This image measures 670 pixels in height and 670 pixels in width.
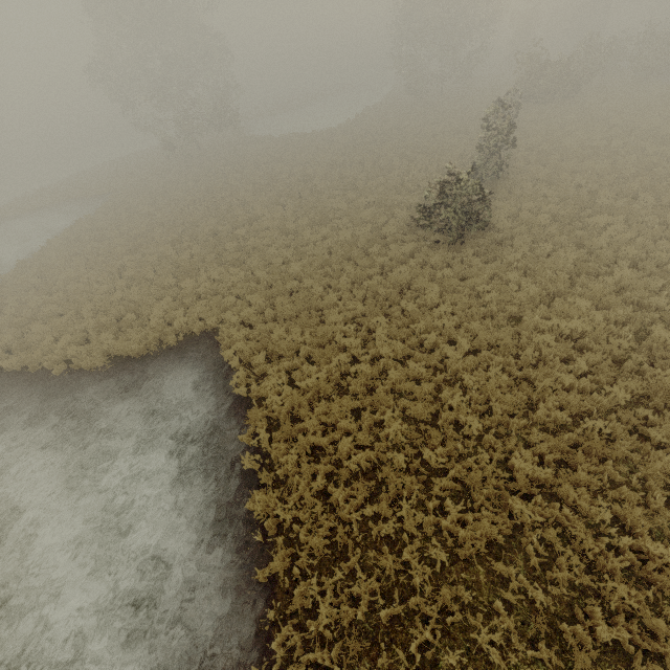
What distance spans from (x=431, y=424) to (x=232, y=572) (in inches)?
220

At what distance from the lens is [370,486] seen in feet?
24.3

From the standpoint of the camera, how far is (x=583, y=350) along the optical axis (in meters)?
8.95

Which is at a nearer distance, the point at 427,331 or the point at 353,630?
the point at 353,630

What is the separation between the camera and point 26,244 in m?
27.7

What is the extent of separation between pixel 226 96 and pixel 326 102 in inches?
1079

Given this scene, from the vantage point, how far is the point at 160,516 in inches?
326

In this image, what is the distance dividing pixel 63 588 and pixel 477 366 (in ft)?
37.7

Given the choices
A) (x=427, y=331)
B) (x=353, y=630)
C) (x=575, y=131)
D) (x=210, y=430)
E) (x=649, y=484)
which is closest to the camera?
(x=353, y=630)

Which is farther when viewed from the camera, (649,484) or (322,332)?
(322,332)

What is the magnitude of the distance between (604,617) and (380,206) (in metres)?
17.9

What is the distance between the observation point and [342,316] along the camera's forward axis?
11992mm

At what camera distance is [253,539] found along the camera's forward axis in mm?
7363

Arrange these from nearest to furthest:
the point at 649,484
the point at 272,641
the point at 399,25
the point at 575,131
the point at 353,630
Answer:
the point at 353,630 < the point at 272,641 < the point at 649,484 < the point at 575,131 < the point at 399,25

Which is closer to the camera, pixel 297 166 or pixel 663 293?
pixel 663 293

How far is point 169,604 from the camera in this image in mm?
6863
